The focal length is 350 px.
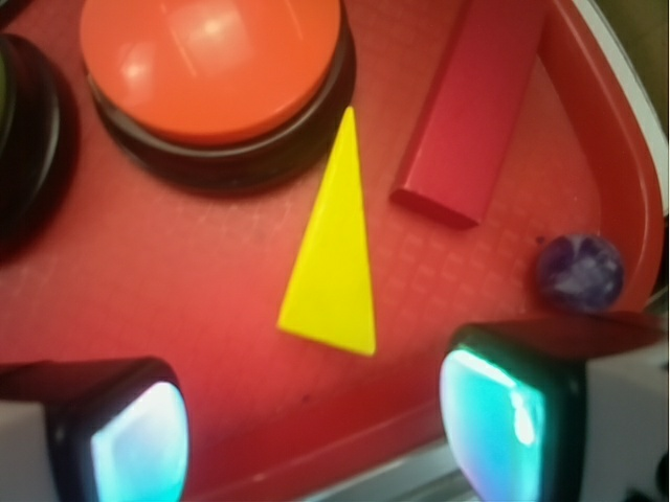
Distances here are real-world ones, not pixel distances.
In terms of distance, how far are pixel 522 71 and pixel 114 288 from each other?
0.161 m

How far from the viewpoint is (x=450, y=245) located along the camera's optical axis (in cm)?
12.3

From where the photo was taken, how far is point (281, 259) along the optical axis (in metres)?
0.118

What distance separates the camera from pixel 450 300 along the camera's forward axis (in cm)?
12.1

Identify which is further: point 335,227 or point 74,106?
point 74,106

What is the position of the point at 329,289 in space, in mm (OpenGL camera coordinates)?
(3, -8, -86)

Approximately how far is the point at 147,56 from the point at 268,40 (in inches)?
1.23

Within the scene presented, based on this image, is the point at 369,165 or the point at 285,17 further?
the point at 369,165

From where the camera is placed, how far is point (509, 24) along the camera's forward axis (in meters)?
0.118

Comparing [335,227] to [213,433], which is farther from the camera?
[213,433]

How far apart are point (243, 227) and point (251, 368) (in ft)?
0.155

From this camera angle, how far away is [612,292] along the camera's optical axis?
101 mm

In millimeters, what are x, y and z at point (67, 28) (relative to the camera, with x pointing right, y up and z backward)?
(-96, 87, -119)

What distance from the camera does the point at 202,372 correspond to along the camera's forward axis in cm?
11.2

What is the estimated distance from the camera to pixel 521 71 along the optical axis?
117mm

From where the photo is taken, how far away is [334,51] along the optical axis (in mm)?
90

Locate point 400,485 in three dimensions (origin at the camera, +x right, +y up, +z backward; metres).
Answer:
(0.024, -0.068, -0.099)

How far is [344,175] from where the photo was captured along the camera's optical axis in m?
0.088

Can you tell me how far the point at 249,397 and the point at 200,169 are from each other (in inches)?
2.92

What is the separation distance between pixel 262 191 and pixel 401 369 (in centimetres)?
7.8

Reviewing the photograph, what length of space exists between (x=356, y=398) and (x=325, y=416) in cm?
1.2
